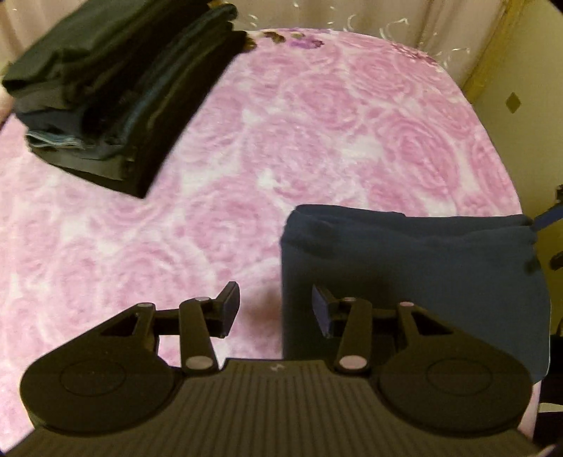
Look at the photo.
What is the depth separation between pixel 122,58 and the pink rose-patterned bed cover at 282,141, the farther of the two? Answer in inches. Answer: 4.1 inches.
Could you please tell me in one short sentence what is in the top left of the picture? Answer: It is a stack of folded dark clothes.
Could you estimate how far pixel 342,70 is from the camera? Answer in inches. Answer: 13.4 inches.
Work out which of pixel 400,45 and pixel 442,118 is closer to the camera. Answer: Pixel 442,118.
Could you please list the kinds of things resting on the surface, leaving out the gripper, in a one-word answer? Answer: Clothes
Determine whether pixel 108,149 or pixel 468,127 is closer to the camera. Answer: Pixel 108,149.
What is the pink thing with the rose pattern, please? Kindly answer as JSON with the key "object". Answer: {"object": "cloth cover"}
